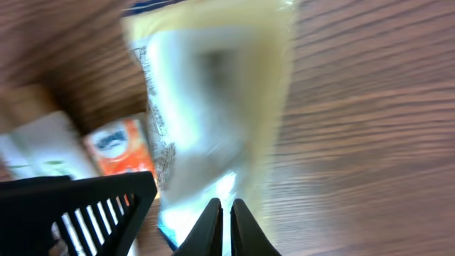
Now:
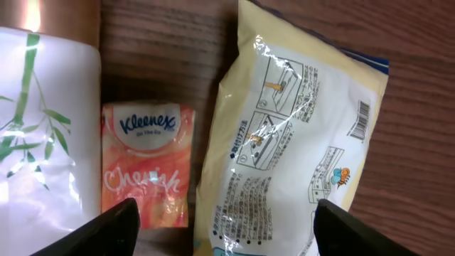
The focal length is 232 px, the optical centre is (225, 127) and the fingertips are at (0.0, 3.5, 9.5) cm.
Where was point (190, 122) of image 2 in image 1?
[135, 129]
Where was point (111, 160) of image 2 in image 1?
[104, 169]
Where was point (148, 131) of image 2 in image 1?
[112, 145]
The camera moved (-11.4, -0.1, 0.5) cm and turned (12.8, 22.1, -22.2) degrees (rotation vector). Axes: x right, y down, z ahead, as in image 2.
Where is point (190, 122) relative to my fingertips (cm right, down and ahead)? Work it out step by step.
Same point in image 1: (135, 129)
Lens distortion: small
With the camera's turn undone = (135, 129) rotated by (-12.8, -22.1, 22.2) degrees = (4, 123)
Disparity in x = 4 - 190 = -186 px
Pixels from centre = 4 - 225 = -221 px
Depth = (focal length * move right - pixels from centre * move ahead) / disparity = (232 * (-11.4) - (-221) * 0.5) / (-186) = (-2644.8 - (-110.5)) / (-186) = -2534.3 / (-186) = 13.6 cm
Right of the camera = (x - centre x) * depth / focal length = (190 - 225) * 13.6 / 232 = -2.1 cm
Down from the camera = (y - centre y) * depth / focal length = (122 - 127) * 13.6 / 232 = -0.3 cm
Offset = (right, down, depth) - fingertips = (-2.1, -0.3, 13.6) - (0.0, 3.5, 9.5) = (-2.1, -3.8, 4.1) cm
Would closing now pinch that exact spot? no
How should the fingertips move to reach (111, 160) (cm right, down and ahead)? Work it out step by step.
Same point in image 1: (104, 169)
Lens distortion: small
With the camera's turn undone = (104, 169) rotated by (-12.8, -22.1, 22.2) degrees = (-83, 157)
Disparity in x = -83 - 111 = -194 px
Pixels from centre = -83 - 225 = -308 px
Depth = (focal length * move right - pixels from centre * move ahead) / disparity = (232 * (-11.4) - (-308) * 0.5) / (-194) = (-2644.8 - (-154)) / (-194) = -2490.8 / (-194) = 12.8 cm
Right of the camera = (x - centre x) * depth / focal length = (111 - 225) * 12.8 / 232 = -6.3 cm
Down from the camera = (y - centre y) * depth / focal length = (160 - 127) * 12.8 / 232 = 1.8 cm
Offset = (right, down, depth) - fingertips = (-6.3, 1.8, 12.8) - (0.0, 3.5, 9.5) = (-6.3, -1.7, 3.3) cm
Would closing now pinch that exact spot? no
